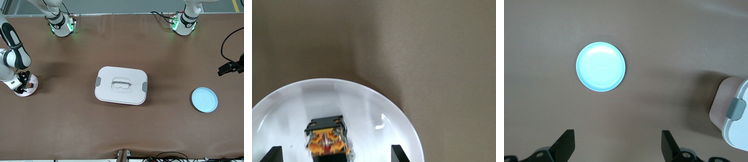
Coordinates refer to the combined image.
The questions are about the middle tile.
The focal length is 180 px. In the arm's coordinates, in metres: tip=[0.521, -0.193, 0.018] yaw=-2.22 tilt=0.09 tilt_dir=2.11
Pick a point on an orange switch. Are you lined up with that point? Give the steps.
Orange switch: at (327, 141)
Spot straight below the gripper: (336, 148)
Gap right in the picture ≈ -0.007 m
Gap up in the picture ≈ 0.010 m
Picture right, in the arm's axes = (cos(yaw), sin(yaw)) = (cos(-2.22), sin(-2.22)) = (-0.605, -0.797)
Picture up, in the arm's axes = (-sin(yaw), cos(yaw)) = (0.797, -0.605)
Move = gap right · picture right + gap up · picture up = -0.007 · (-0.605, -0.797) + 0.010 · (0.797, -0.605) = (0.012, 0.000) m
Target = tip + move = (0.521, -0.193) + (0.012, 0.000) = (0.533, -0.193) m
Length of the move = √(0.012² + 0.000²) = 0.012 m
Lined up (within 0.02 m)? 0.012 < 0.02, so yes
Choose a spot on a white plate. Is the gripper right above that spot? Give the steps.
White plate: at (282, 109)
Spot straight below the gripper: (336, 148)
Gap right in the picture ≈ -0.055 m
Gap up in the picture ≈ 0.030 m
Picture right, in the arm's axes = (cos(yaw), sin(yaw)) = (cos(-2.22), sin(-2.22)) = (-0.605, -0.797)
Picture up, in the arm's axes = (-sin(yaw), cos(yaw)) = (0.797, -0.605)
Move = gap right · picture right + gap up · picture up = -0.055 · (-0.605, -0.797) + 0.030 · (0.797, -0.605) = (0.057, 0.026) m
Target = tip + move = (0.521, -0.193) + (0.057, 0.026) = (0.578, -0.167) m
Length of the move = √(0.057² + 0.026²) = 0.063 m
Lined up (within 0.02 m)? 0.063 ≥ 0.02, so no
